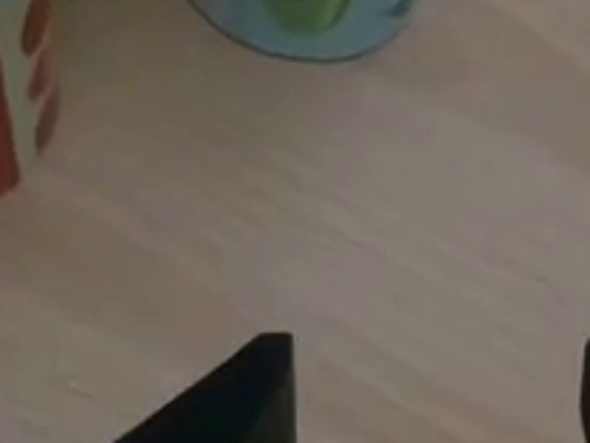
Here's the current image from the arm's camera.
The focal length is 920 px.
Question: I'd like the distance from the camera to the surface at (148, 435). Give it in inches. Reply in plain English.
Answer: The camera sees the surface at (148, 435) at a depth of 3.1 inches.

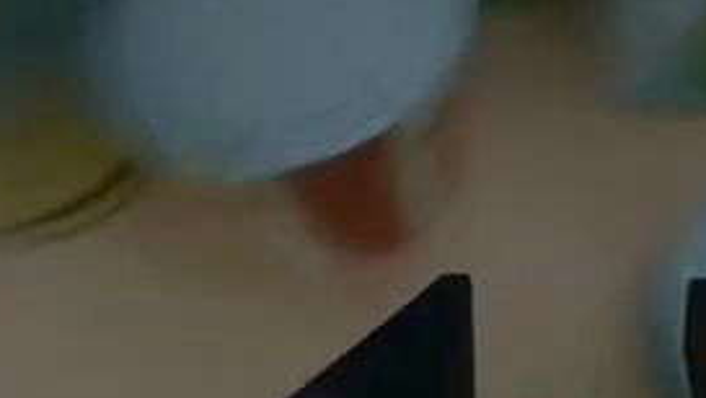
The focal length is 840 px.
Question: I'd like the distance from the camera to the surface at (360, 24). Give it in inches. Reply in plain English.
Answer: The camera sees the surface at (360, 24) at a depth of 5.8 inches.

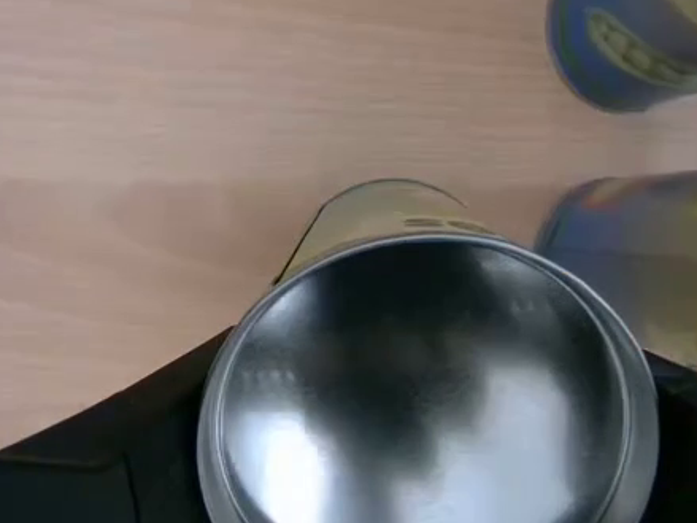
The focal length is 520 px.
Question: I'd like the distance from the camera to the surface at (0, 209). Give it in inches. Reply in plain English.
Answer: The camera sees the surface at (0, 209) at a depth of 6.9 inches.

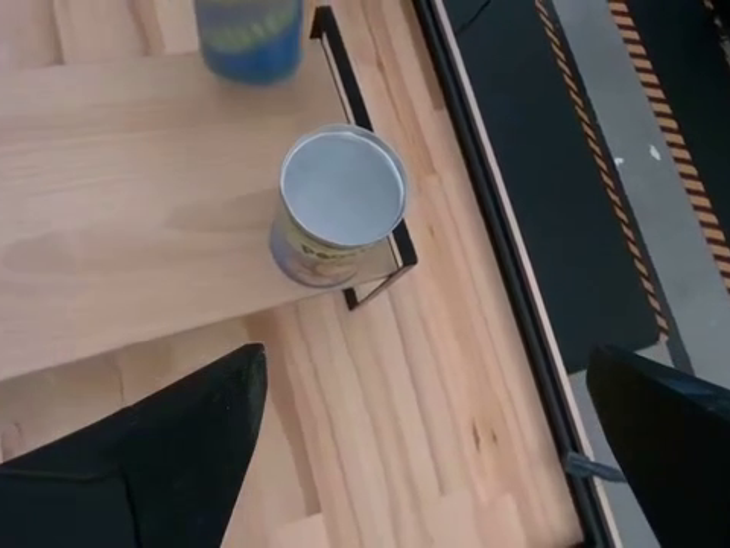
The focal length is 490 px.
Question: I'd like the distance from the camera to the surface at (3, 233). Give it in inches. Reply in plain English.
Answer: The camera sees the surface at (3, 233) at a depth of 12.0 inches.

